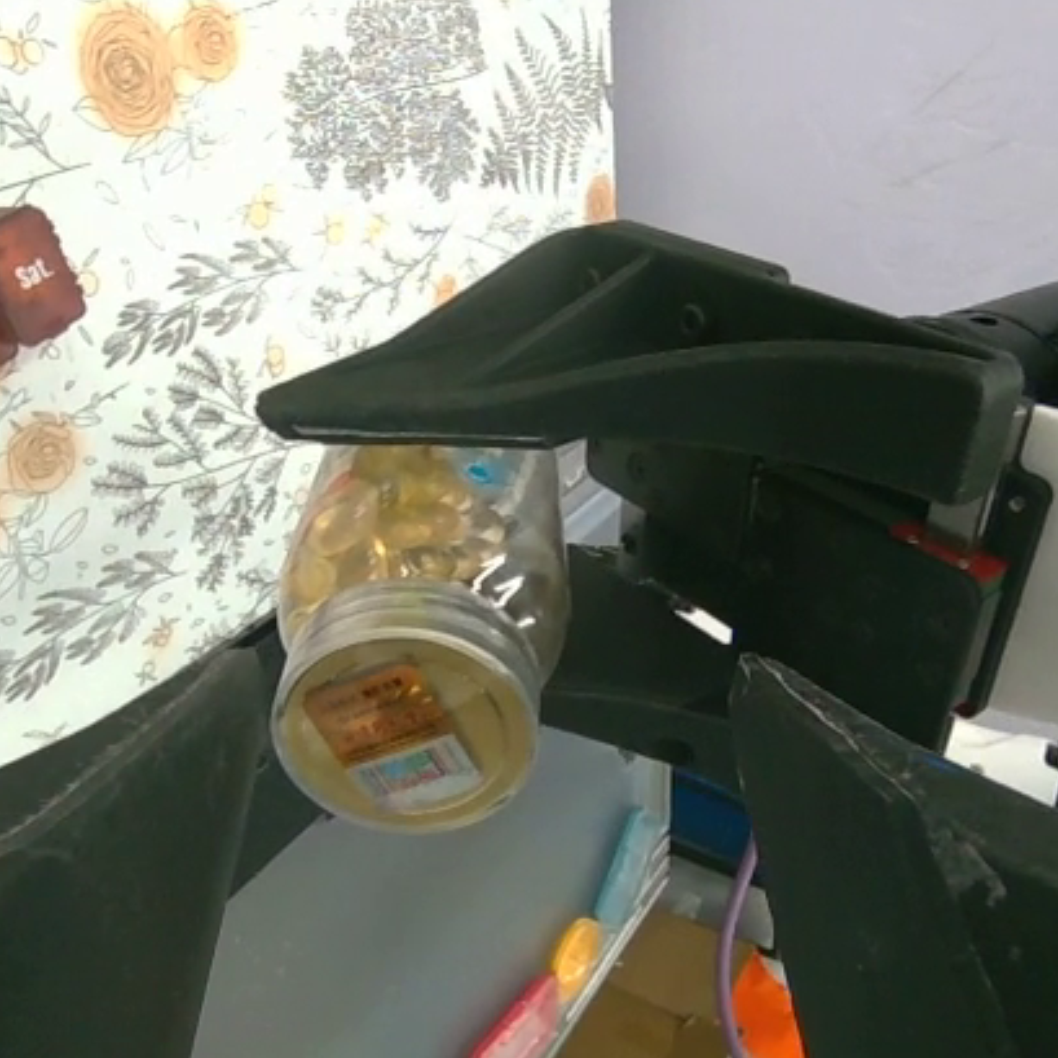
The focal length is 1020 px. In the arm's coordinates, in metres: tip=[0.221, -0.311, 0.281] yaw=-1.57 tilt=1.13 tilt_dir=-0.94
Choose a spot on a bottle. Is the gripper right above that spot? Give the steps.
Bottle: at (425, 591)
Where the gripper would land: (495, 677)
Offset right in the picture ≈ -0.003 m
Offset up in the picture ≈ 0.012 m
Picture right, in the arm's axes = (cos(yaw), sin(yaw)) = (cos(-1.57), sin(-1.57)) = (0.001, -1.000)
Picture up, in the arm's axes = (-sin(yaw), cos(yaw)) = (1.000, 0.001)
Move = offset right × picture right + offset up × picture up = -0.003 × (0.001, -1.000) + 0.012 × (1.000, 0.001) = (0.012, 0.003) m
New position = tip + move = (0.221, -0.311) + (0.012, 0.003) = (0.233, -0.308) m
Distance to move = √(0.012² + 0.003²) = 0.012 m
Lined up (within 0.02 m)? 0.012 < 0.02, so yes
